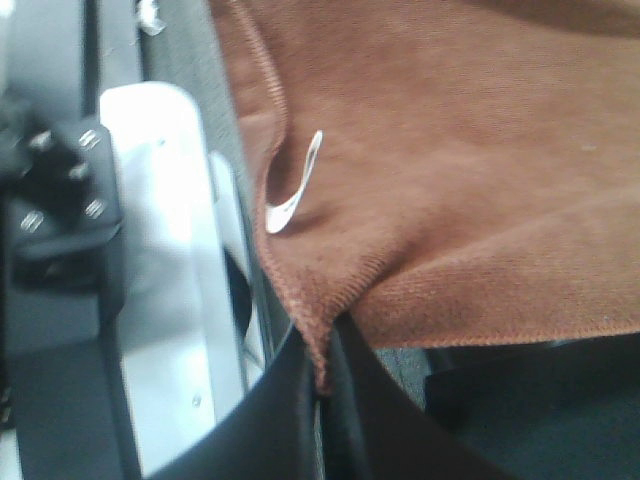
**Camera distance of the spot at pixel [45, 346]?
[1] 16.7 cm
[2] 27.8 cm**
[2]

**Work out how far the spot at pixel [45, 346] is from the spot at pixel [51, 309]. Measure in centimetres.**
2.0 cm

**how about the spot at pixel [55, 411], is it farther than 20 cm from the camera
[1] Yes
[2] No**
[1]

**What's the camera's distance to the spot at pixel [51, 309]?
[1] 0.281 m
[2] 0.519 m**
[1]

